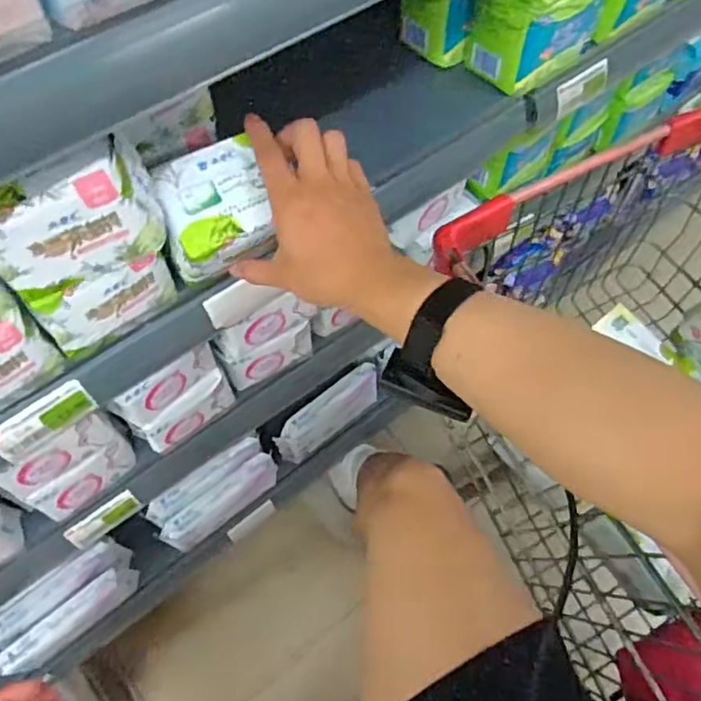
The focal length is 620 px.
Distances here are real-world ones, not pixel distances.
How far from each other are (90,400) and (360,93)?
43.6 centimetres

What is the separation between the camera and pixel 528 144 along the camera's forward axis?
73.1 centimetres

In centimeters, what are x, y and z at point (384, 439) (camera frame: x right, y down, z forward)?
(6.2, 16.4, 115.1)

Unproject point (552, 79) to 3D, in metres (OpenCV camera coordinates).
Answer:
(0.214, -0.288, 0.649)

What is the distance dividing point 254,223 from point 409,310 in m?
0.151

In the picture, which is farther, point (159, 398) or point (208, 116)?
point (159, 398)

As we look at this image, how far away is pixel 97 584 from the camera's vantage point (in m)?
0.807

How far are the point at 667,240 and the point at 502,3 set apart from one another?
1.148 ft

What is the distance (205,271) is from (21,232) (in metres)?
0.149

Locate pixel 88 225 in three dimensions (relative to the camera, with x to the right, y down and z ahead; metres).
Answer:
(-0.168, -0.080, 0.390)

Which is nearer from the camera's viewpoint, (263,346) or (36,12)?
(36,12)

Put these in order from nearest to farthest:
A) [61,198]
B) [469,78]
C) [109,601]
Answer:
[61,198], [469,78], [109,601]

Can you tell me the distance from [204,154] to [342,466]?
2.145 ft

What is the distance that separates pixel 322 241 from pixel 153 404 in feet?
0.970

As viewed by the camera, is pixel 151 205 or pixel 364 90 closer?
pixel 151 205

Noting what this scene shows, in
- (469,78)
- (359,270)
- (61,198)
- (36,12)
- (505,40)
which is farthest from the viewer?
(469,78)

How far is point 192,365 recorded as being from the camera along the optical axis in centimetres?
64.1

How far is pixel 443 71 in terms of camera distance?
2.207 ft

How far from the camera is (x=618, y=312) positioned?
2.187ft

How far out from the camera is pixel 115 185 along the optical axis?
375 millimetres

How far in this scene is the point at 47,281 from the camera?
1.370 feet

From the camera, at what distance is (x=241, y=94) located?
62.7 centimetres

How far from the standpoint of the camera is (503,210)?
521mm
